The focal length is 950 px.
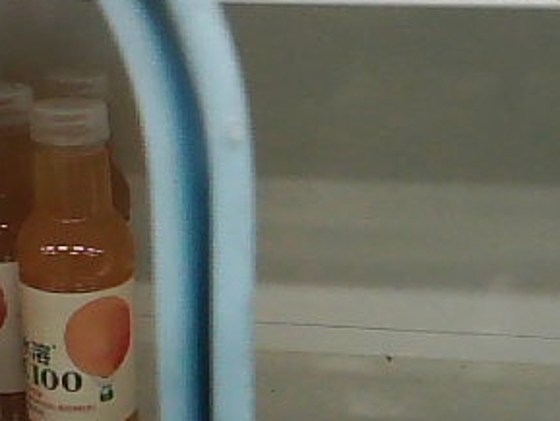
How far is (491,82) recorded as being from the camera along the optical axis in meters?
0.593

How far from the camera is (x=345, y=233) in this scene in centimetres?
63.7

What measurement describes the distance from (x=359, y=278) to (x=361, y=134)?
0.335ft

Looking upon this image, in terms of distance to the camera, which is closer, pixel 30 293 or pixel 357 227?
pixel 30 293

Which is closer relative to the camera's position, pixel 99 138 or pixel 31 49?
pixel 99 138

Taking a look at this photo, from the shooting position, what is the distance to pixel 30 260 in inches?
19.05

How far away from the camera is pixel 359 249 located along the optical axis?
2.109ft

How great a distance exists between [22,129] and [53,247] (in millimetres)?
74

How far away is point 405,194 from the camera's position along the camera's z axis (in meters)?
0.633

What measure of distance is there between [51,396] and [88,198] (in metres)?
0.106

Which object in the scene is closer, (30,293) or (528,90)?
(30,293)

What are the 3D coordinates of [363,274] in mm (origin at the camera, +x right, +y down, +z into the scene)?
(56, 43, 649)

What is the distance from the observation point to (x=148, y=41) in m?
0.088

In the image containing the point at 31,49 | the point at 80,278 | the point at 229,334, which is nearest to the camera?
the point at 229,334

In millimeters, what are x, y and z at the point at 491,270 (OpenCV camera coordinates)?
(140, 40, 647)

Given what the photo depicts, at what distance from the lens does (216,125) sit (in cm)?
8.8

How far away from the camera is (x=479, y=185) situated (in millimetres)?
630

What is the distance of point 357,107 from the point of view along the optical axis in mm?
598

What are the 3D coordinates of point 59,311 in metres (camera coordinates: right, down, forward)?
(-0.113, 0.051, 0.480)

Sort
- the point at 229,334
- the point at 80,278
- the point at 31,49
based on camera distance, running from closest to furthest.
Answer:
the point at 229,334 → the point at 80,278 → the point at 31,49

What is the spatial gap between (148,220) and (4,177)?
0.087 meters

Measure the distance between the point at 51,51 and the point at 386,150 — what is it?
217 mm

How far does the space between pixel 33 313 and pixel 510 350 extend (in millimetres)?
326
